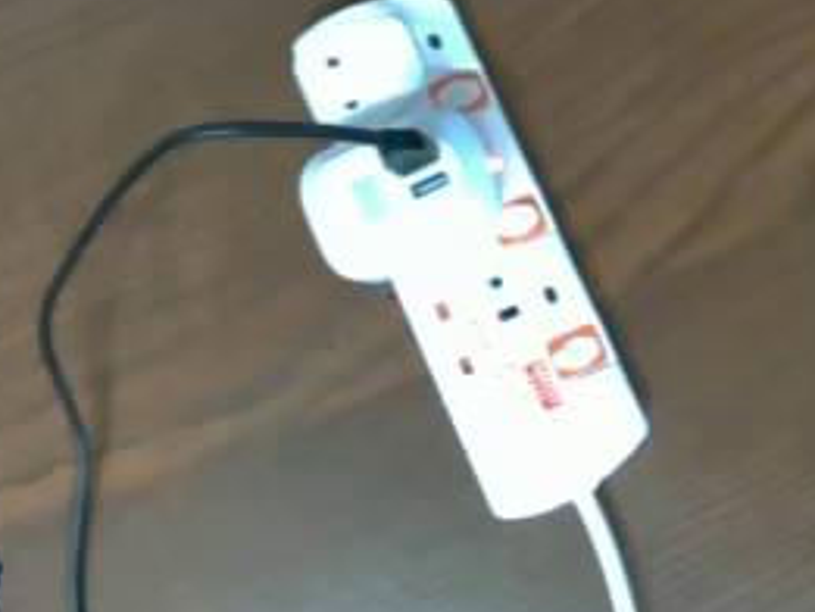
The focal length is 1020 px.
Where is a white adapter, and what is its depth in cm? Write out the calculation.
Position in the image: (435, 223)
Edges: (334, 14), (567, 505)
Span in the image = √((567 − 334)² + (505 − 14)²) = 543 px
Real span ≈ 20.8 cm
Distance from the camera = focal length × real span / span in the image = 1020 × 20.8 / 543 = 39.1 cm
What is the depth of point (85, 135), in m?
0.440
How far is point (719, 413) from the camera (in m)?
0.393
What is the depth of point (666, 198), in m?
0.407
